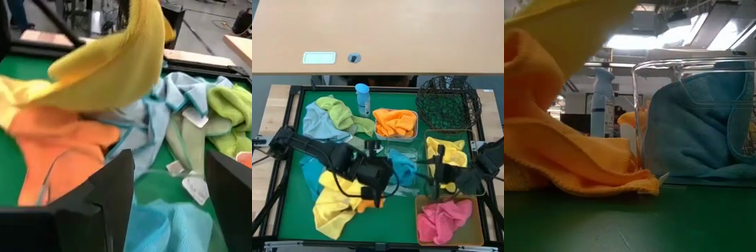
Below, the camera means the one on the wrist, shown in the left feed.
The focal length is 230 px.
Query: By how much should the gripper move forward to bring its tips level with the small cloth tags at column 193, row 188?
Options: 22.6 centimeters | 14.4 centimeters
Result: 22.6 centimeters
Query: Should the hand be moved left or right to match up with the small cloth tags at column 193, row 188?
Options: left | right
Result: right
